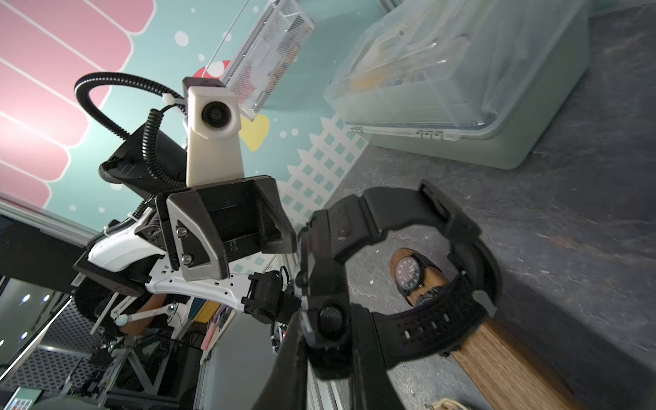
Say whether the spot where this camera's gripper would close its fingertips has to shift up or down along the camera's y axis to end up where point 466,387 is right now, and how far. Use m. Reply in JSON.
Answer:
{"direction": "down", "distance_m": 0.155}

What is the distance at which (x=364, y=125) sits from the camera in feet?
1.766

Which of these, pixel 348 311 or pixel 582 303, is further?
pixel 582 303

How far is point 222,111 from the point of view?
17.9 centimetres

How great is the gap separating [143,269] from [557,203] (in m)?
0.671

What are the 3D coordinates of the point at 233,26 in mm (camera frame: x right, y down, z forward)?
(-228, -411, 588)

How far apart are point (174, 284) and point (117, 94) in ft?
1.552

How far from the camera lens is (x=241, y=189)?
8.18 inches

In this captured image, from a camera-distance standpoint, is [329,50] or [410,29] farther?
[329,50]

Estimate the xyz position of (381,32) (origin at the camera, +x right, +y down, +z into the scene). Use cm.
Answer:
(11.9, -31.1, 46.1)

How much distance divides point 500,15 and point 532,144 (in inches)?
6.82

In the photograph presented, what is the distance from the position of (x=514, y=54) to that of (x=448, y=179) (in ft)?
0.659

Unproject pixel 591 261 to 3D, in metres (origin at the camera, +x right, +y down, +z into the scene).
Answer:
(0.284, 0.062, 0.242)

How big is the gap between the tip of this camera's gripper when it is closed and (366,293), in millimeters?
384

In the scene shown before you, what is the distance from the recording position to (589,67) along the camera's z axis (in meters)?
0.334

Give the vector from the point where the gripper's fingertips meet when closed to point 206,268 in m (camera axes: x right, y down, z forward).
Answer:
(-0.088, -0.001, 0.079)

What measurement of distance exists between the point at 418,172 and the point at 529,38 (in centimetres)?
26.2

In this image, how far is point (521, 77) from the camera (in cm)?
27.7

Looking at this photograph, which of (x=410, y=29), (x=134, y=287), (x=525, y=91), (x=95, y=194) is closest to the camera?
(x=525, y=91)

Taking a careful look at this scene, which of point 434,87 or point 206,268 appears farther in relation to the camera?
point 434,87

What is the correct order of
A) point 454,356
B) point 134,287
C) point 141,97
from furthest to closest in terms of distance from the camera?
point 141,97 → point 134,287 → point 454,356

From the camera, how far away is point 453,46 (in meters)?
0.259

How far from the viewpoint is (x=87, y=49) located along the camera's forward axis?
53.2cm

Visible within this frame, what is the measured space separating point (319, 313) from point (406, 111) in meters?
0.378

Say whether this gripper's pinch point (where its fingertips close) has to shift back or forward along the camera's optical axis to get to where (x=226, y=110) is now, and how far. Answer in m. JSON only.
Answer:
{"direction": "forward", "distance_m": 0.084}

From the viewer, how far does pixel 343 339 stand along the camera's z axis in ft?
0.238

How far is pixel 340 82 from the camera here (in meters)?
0.507
